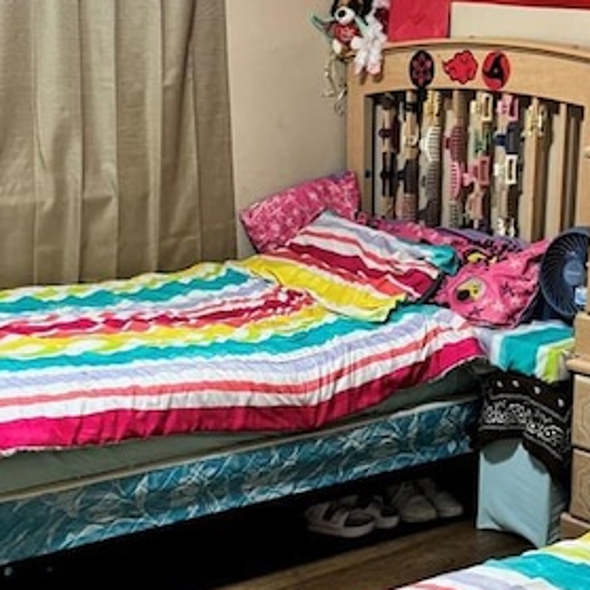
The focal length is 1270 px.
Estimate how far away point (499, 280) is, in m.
3.473
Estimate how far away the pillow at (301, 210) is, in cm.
419.1
